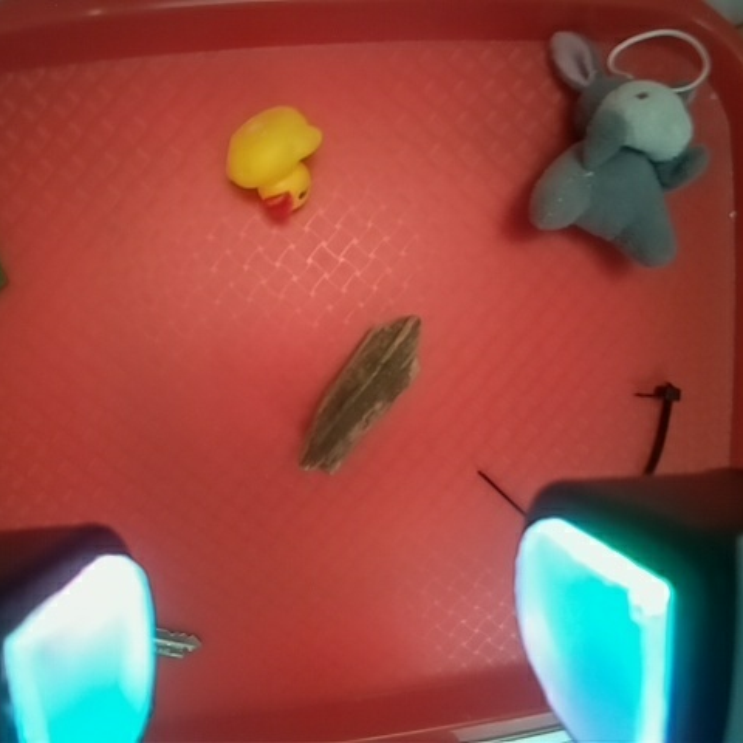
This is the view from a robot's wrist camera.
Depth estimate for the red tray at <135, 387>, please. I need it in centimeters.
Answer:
18.7 cm
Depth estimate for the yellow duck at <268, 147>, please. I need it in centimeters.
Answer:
16.2 cm
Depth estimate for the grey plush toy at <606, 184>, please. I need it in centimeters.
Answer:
15.8 cm
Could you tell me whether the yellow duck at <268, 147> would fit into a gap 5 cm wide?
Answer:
yes
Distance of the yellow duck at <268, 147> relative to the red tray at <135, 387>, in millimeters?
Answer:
97 mm
